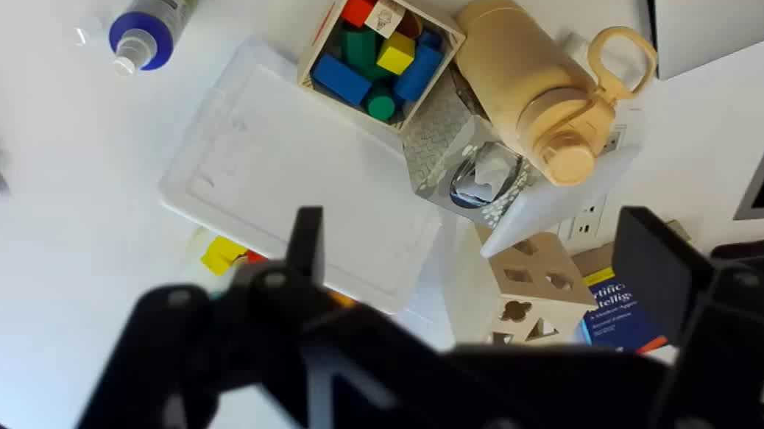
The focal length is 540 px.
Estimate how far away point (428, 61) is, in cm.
57.6
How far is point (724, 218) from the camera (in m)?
0.813
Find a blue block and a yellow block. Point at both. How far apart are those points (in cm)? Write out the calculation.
Blue block: pixel (334, 74), depth ≈ 57.0 cm
Yellow block: pixel (396, 56), depth ≈ 56.4 cm
Difference in the image plane ≈ 6.7 cm
Depth difference = 57.0 − 56.4 = 0.6 cm
Straight-line distance = √(difference in the image plane² + depth difference²) = √(6.7² + 0.6²) = 6.7 cm
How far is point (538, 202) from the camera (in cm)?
58.7
